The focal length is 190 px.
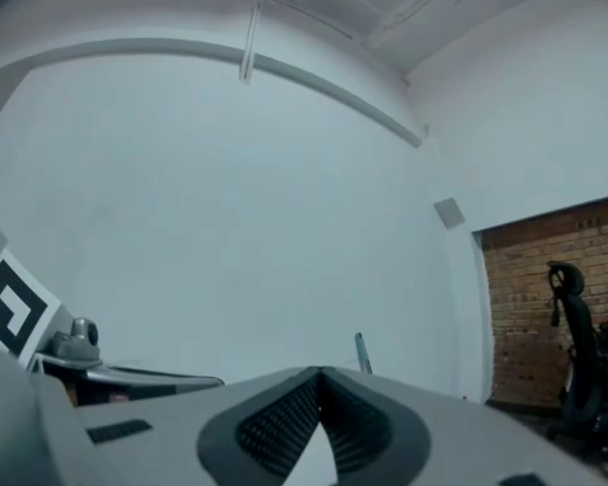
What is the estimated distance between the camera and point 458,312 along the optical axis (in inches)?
38.70

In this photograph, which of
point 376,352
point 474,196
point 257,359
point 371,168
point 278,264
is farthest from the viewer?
point 474,196

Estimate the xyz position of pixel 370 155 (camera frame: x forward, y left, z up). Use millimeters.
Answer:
(878, -314, 436)

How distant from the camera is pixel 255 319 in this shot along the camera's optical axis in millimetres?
465

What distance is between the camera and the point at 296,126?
695mm

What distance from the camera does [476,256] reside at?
98.5 centimetres

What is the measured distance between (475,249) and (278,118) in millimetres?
1360

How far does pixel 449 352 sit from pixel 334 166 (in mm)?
1245

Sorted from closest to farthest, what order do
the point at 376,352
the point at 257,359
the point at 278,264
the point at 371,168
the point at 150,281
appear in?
the point at 150,281, the point at 257,359, the point at 278,264, the point at 376,352, the point at 371,168

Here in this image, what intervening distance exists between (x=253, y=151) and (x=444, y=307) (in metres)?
1.24

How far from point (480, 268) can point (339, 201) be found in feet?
3.71

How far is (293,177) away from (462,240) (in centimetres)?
115.2

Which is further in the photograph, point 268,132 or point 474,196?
point 474,196

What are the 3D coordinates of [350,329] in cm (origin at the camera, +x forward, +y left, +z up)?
(58.7, -15.5, -28.8)

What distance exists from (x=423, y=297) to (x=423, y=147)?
1.05 metres

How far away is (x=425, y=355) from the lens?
2.441 ft

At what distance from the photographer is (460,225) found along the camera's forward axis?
1.04m

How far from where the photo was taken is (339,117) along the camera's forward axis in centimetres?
84.3

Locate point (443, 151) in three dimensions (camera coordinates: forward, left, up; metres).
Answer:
(1.139, -0.987, 0.696)

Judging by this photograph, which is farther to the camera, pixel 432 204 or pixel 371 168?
pixel 432 204

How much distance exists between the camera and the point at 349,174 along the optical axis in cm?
76.8

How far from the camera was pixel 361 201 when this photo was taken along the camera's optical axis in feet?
2.50
